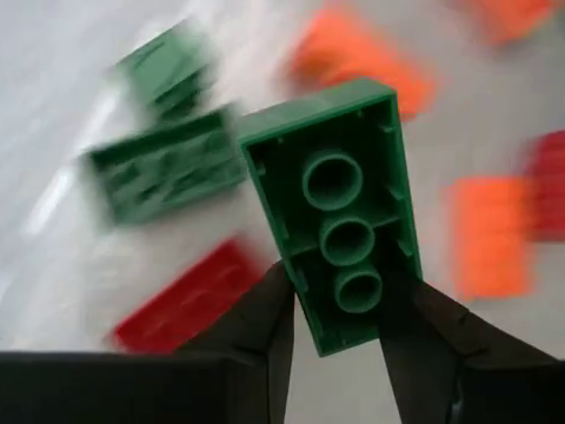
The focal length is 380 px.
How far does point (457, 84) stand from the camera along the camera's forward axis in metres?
0.216

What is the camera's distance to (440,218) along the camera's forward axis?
20.9 centimetres

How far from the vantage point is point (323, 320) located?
10.9 centimetres

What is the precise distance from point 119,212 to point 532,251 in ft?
0.748

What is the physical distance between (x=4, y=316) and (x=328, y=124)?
155mm

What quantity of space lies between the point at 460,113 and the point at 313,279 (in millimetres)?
163

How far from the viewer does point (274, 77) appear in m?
0.189

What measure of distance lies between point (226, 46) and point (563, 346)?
0.258 meters

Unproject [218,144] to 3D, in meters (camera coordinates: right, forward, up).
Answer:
(-0.027, 0.163, 0.029)

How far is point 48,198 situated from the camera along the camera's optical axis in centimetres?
16.1

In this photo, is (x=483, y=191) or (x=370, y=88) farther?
(x=483, y=191)

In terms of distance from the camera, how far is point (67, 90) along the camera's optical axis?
0.166 m

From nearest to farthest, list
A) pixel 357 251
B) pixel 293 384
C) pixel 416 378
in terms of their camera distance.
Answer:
pixel 416 378 → pixel 357 251 → pixel 293 384

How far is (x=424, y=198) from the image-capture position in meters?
0.207

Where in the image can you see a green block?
[338,224]

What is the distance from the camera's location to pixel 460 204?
208 millimetres

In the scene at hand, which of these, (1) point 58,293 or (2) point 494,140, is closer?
(1) point 58,293

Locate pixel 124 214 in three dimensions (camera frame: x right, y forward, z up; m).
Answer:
(-0.067, 0.161, -0.001)
